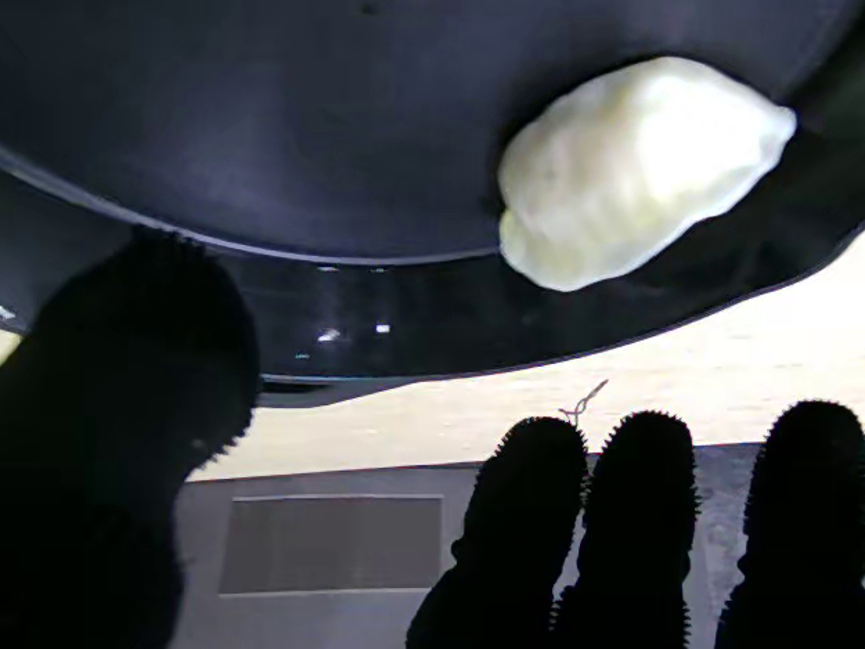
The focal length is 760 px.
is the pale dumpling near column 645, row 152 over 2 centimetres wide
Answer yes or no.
Yes
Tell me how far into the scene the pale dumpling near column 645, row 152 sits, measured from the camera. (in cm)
15.8 centimetres
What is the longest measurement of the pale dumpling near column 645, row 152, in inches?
2.5 inches
